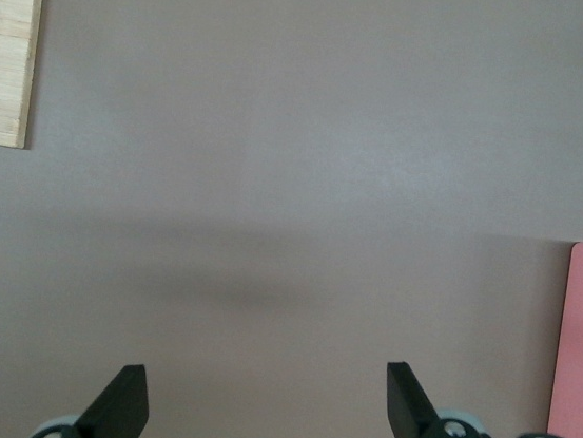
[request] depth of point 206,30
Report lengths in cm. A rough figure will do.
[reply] 57cm.
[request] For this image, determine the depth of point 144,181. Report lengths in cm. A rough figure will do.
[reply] 59cm.
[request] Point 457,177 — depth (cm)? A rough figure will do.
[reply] 56cm.
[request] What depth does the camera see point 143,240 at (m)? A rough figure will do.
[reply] 0.60m.
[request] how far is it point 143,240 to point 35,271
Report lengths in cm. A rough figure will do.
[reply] 17cm.
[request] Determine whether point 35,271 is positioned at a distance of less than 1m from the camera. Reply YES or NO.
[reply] YES.
